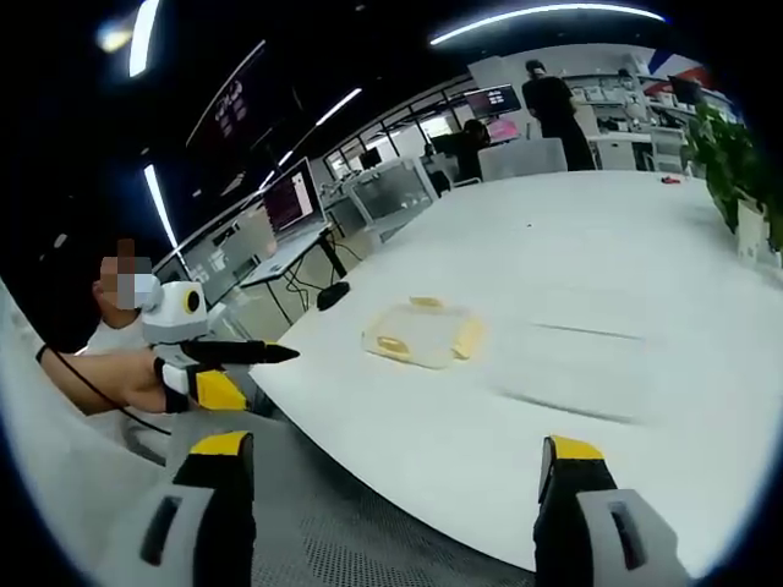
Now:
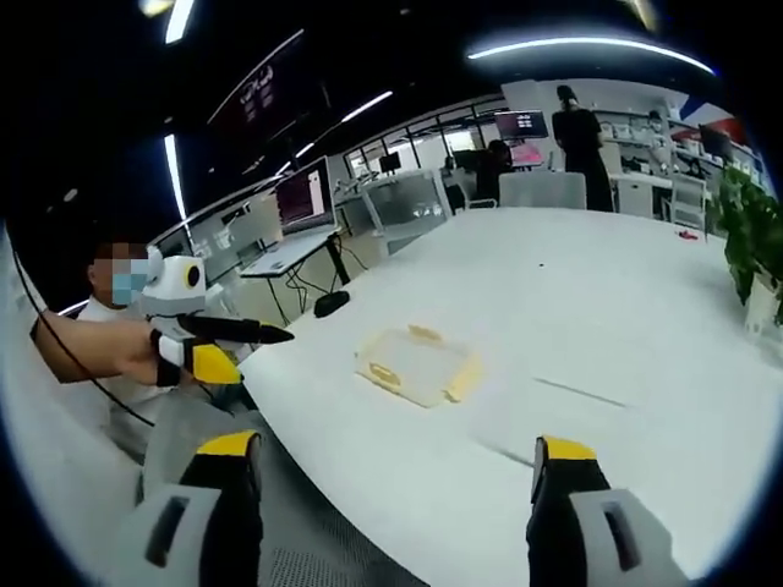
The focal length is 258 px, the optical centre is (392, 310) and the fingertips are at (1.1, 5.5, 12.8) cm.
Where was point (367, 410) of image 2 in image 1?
[380, 382]
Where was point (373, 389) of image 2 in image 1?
[383, 362]
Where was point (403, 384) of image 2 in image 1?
[411, 351]
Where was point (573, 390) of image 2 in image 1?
[577, 330]
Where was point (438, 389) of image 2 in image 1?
[446, 349]
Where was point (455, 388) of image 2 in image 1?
[462, 345]
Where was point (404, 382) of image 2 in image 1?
[412, 349]
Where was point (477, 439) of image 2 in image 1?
[491, 389]
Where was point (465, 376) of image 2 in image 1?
[471, 334]
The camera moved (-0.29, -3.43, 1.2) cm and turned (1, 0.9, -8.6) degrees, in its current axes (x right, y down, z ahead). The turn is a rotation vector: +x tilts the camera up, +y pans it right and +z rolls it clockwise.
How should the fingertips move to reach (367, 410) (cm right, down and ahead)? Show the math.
In image 1: (380, 382)
Lens distortion: too large to triangulate
Depth ~ 33.2 cm
Right of the camera ~ -3.4 cm
Down from the camera ~ 13.5 cm
Offset = (right, down, depth) - fingertips = (-3.4, 13.5, 33.2) - (1.1, 5.5, 12.8) = (-4.5, 8.0, 20.4) cm
Is that point where the fingertips would close? no
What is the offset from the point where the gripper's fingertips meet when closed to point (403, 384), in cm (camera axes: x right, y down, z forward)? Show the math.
In image 1: (411, 351)
Lens distortion: too large to triangulate
Depth ~ 34.3 cm
Right of the camera ~ 1.4 cm
Down from the camera ~ 10.1 cm
Offset = (right, down, depth) - fingertips = (1.4, 10.1, 34.3) - (1.1, 5.5, 12.8) = (0.3, 4.6, 21.5) cm
Is that point where the fingertips would close? no
